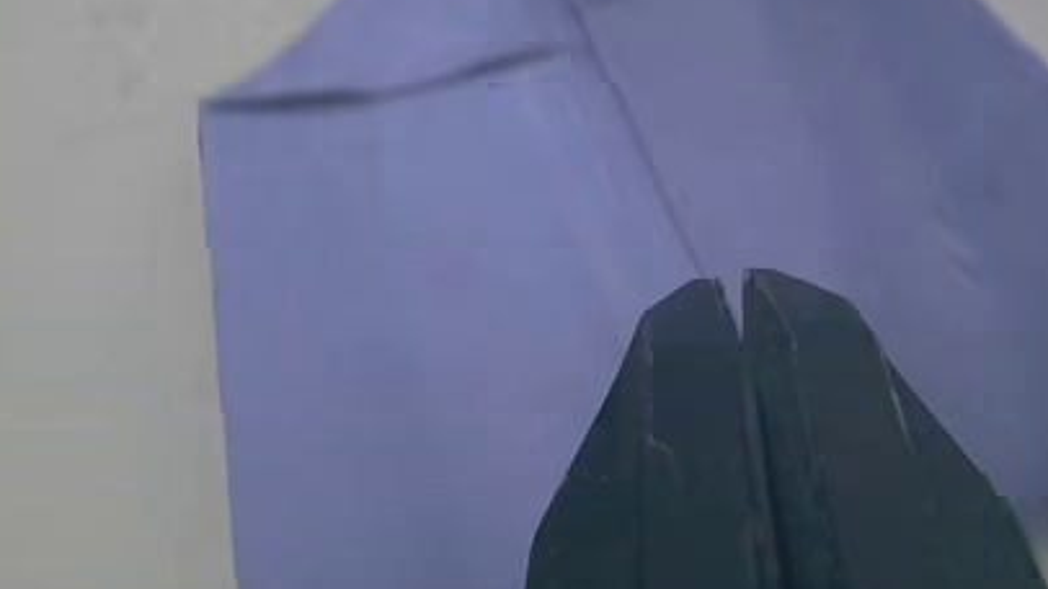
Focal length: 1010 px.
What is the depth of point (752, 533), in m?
0.06
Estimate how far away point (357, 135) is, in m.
0.12
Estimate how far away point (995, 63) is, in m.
0.12
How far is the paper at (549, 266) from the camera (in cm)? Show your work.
Physical size ≈ 9.9 cm
Opposite edges: (224, 407), (1032, 58)
Size in the image = √((1032 − 224)² + (407 − 58)²) = 880 px
Depth = focal length × physical size ÷ size in the image = 1010 × 9.9 ÷ 880 = 11.4 cm
